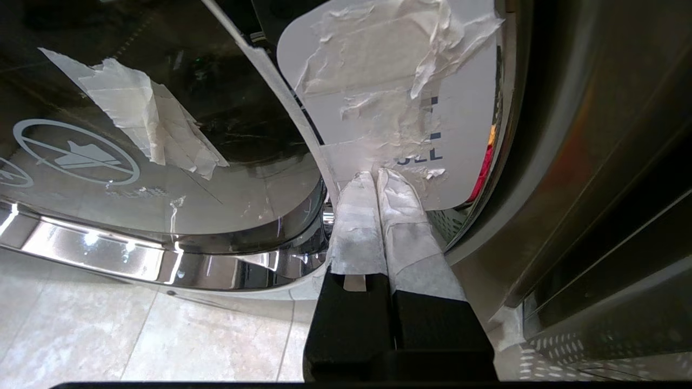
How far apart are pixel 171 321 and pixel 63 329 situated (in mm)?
291

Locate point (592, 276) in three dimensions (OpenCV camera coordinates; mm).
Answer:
(216, 74, 307)

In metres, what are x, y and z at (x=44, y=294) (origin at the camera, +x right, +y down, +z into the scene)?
(-0.763, 0.256, 0.871)

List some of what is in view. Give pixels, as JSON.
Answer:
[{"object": "white taped label", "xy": [399, 96]}]

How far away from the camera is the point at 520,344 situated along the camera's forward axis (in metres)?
0.581

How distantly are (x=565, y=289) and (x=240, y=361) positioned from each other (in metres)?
0.583

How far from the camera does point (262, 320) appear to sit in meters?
0.707

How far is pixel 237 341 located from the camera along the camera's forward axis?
2.290 feet

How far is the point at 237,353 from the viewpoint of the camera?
2.251 feet

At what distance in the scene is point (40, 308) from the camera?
2.801 ft

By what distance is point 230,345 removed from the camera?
0.697 meters

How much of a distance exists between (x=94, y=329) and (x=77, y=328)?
5.2 centimetres

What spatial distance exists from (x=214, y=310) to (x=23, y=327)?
0.516 meters

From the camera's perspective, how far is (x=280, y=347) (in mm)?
672

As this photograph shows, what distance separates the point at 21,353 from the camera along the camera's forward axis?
0.806 metres
